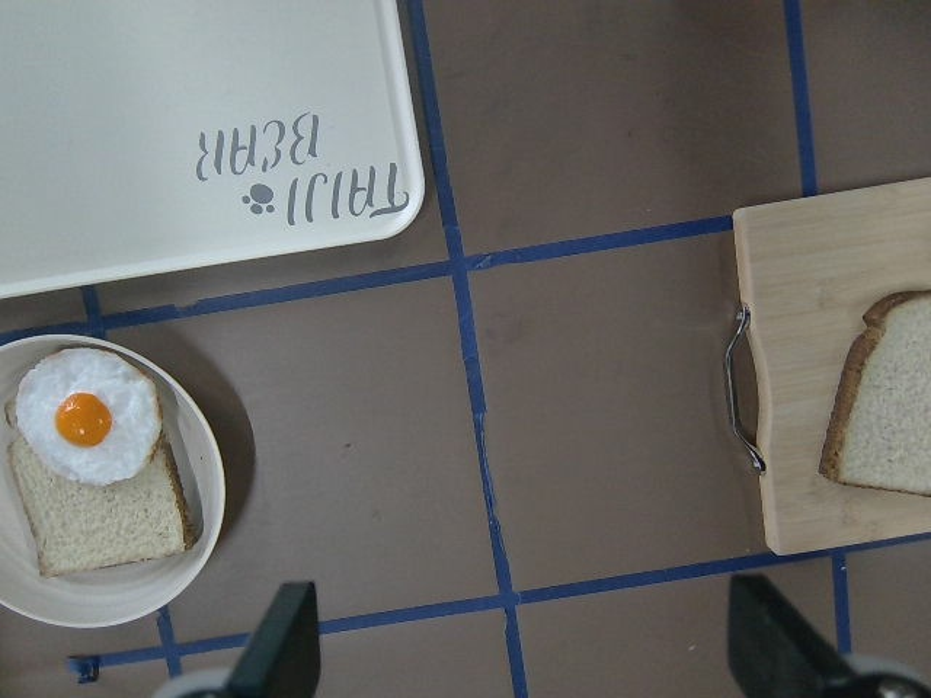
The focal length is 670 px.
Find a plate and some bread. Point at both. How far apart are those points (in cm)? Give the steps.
Plate: at (118, 595), depth ≈ 45.8 cm
Bread: at (877, 442), depth ≈ 44.1 cm
Gap in the image plane ≈ 52.0 cm
Depth gap = 45.8 − 44.1 = 1.7 cm
Straight-line distance = √(gap in the image plane² + depth gap²) = √(52.0² + 1.7²) = 52.0 cm
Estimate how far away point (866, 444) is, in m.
0.440
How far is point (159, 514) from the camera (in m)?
0.443
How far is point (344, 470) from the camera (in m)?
0.462
